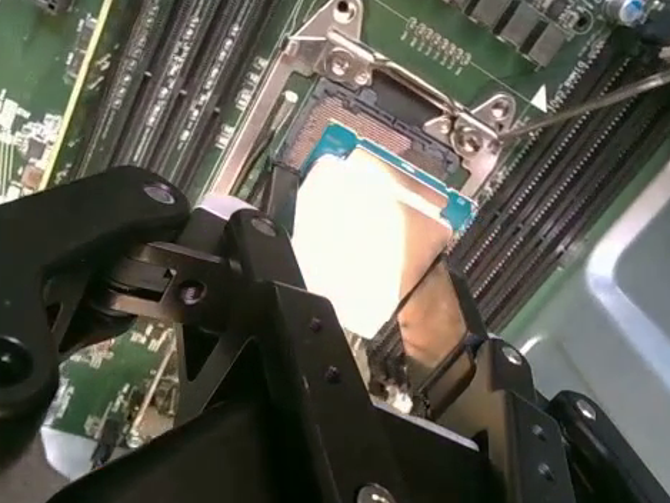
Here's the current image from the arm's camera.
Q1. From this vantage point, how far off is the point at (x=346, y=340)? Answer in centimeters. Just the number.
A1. 8.9

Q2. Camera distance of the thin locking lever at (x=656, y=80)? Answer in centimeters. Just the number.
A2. 12.8

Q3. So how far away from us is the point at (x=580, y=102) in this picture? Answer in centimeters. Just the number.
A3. 17.4

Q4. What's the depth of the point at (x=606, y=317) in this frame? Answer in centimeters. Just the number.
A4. 18.8

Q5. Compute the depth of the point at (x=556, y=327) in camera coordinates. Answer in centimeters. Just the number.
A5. 20.4

